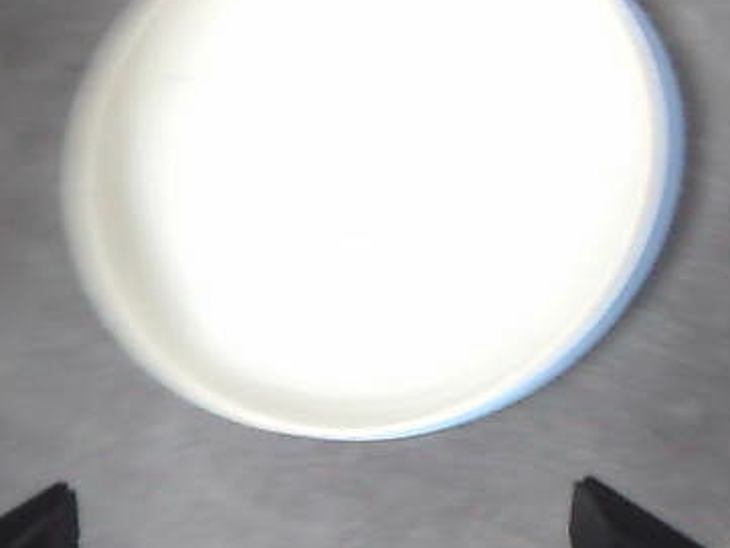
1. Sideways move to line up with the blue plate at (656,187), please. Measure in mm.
Something like 109 mm right.
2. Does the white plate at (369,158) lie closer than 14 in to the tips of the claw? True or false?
true
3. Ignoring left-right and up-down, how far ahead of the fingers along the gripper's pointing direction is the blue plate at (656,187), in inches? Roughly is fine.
I'd say 7 in.
